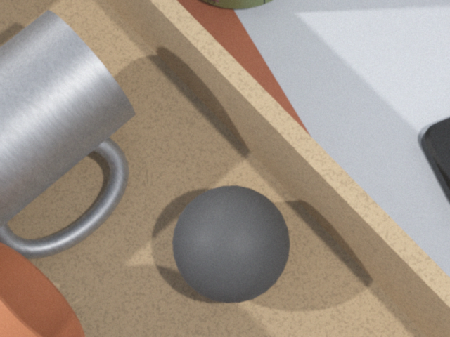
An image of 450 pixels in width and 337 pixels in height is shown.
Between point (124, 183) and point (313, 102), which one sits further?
point (313, 102)

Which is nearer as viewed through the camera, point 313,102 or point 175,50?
point 175,50

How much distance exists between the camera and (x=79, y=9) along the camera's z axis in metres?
0.43

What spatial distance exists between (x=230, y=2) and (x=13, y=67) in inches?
5.36

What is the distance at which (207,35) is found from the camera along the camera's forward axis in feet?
1.13

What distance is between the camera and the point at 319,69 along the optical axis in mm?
422

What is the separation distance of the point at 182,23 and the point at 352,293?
0.528 feet

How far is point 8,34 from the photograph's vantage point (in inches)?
16.76

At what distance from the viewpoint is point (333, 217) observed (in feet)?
1.18

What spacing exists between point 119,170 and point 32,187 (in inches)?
2.06

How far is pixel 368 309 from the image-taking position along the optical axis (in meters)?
0.38

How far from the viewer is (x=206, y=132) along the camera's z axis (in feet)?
1.34

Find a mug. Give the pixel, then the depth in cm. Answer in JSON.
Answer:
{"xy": [55, 127], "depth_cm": 33.7}

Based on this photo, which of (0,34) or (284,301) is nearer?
(284,301)

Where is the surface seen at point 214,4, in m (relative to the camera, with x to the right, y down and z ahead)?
(-0.006, -0.093, 0.424)

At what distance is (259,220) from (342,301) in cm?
7.6

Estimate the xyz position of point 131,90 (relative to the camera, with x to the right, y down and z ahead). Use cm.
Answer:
(-5.2, -4.3, 41.6)

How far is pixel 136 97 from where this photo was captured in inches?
16.32
